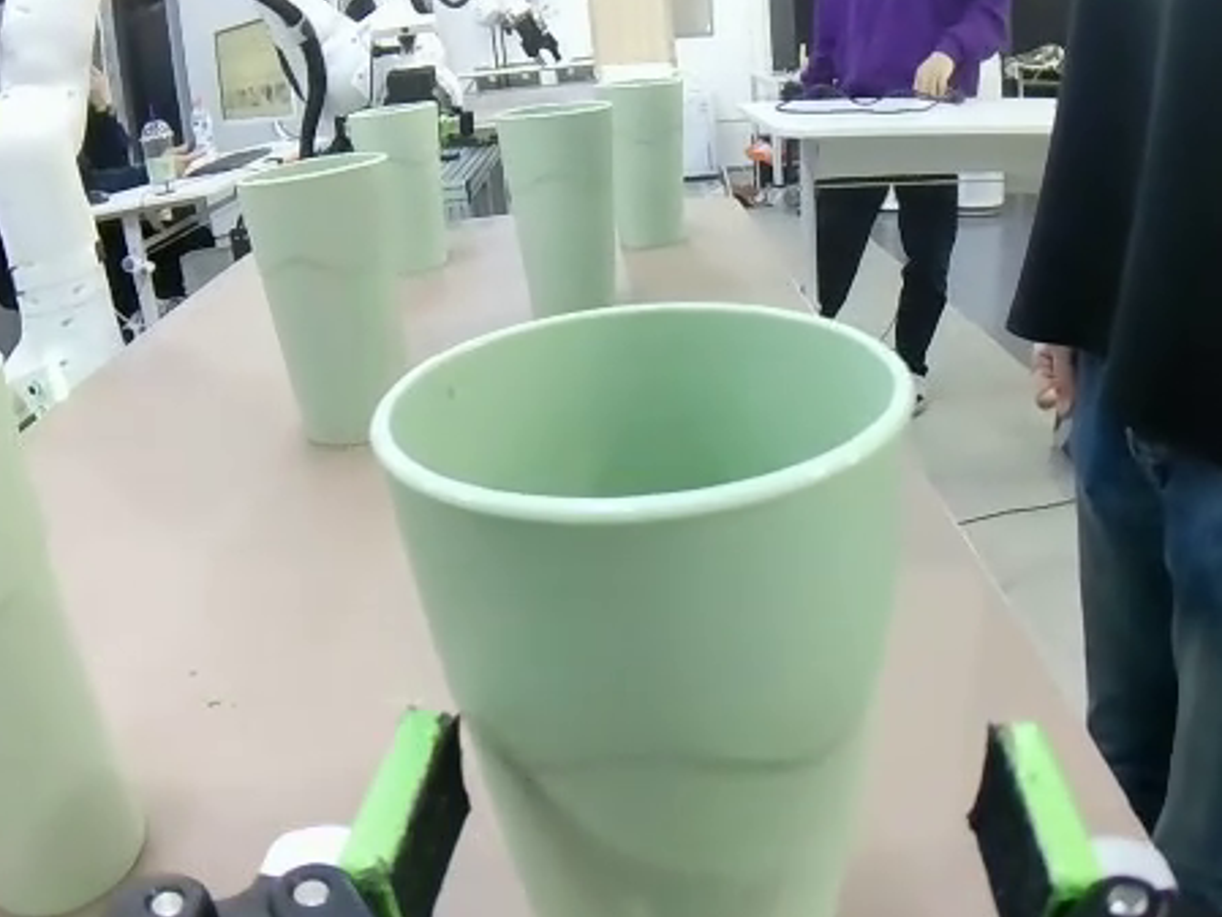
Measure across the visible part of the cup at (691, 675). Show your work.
True size ~ 7.1 cm
Edges: (440, 655), (874, 690)
Size in pixels = sqrt((874 - 440)**2 + (690 - 655)**2) = 435 px
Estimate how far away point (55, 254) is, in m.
0.898
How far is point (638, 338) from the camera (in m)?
0.200
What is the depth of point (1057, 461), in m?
2.426
